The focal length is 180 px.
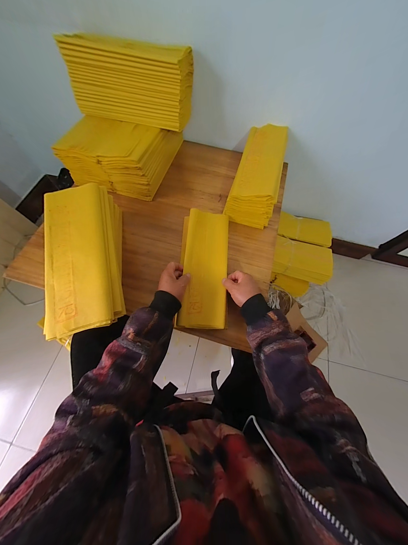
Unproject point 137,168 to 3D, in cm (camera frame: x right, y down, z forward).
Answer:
(-17.4, -27.3, 48.3)

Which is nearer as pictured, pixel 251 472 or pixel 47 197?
pixel 251 472

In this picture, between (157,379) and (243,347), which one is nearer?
(243,347)

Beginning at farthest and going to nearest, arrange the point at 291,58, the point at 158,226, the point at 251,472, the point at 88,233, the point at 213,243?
the point at 291,58 → the point at 158,226 → the point at 213,243 → the point at 88,233 → the point at 251,472

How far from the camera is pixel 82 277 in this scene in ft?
1.12

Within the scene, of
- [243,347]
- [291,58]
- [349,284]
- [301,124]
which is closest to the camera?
[243,347]

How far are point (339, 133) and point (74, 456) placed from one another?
1.22 metres

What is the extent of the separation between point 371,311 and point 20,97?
2.20 meters

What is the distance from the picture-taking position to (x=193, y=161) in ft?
2.19

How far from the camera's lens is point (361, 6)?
58.1 centimetres

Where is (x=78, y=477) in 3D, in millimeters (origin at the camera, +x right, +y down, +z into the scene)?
(-111, 181, 163)

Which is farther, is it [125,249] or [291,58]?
[291,58]

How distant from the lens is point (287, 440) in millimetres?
227

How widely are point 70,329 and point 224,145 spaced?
0.76 metres

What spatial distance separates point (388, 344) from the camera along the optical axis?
3.433 ft

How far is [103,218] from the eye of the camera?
1.315 feet

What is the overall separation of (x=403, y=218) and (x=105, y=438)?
121.0 centimetres

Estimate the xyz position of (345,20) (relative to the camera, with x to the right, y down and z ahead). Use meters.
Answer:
(0.471, -0.840, 0.613)

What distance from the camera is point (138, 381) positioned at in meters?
0.29

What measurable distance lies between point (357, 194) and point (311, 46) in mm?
591

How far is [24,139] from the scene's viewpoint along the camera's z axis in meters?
0.95

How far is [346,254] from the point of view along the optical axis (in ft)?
3.53

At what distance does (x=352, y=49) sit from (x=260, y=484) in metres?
1.18
